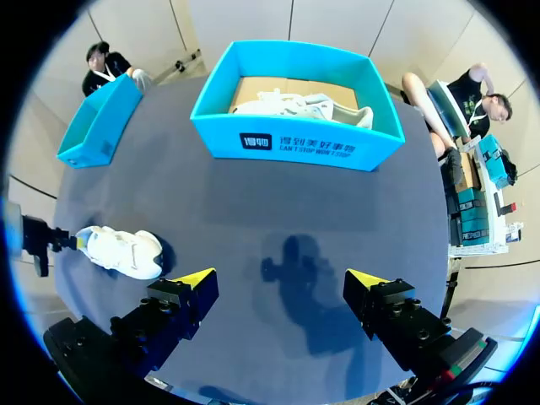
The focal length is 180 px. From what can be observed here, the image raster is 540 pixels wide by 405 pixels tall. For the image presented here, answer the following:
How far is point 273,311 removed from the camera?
307mm

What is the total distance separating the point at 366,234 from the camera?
34.9 cm

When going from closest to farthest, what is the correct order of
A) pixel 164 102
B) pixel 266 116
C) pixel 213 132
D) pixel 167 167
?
pixel 266 116, pixel 213 132, pixel 167 167, pixel 164 102

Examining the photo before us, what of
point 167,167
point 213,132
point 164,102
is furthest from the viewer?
point 164,102

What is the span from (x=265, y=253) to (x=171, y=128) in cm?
41.3

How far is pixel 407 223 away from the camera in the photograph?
35.9cm

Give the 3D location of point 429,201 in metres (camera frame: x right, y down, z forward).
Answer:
(0.423, -0.018, 0.377)

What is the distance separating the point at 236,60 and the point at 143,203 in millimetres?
450

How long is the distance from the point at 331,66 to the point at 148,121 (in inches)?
22.62

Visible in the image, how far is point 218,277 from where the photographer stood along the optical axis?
317 millimetres

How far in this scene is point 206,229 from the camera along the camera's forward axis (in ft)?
1.103

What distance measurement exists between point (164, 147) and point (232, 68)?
0.273 metres

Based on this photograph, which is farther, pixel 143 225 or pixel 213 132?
pixel 143 225

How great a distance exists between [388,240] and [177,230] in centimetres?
46.7

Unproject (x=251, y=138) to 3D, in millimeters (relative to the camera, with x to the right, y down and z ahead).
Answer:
(-52, -121, 295)

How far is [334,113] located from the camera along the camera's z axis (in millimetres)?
310

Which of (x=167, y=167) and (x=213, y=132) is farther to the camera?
(x=167, y=167)

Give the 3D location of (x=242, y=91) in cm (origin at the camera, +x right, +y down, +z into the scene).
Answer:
(-10.9, -32.3, 41.1)

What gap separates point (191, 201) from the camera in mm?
347

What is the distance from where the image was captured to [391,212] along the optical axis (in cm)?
36.3

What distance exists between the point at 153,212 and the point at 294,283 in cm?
34.9

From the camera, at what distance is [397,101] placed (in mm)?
457
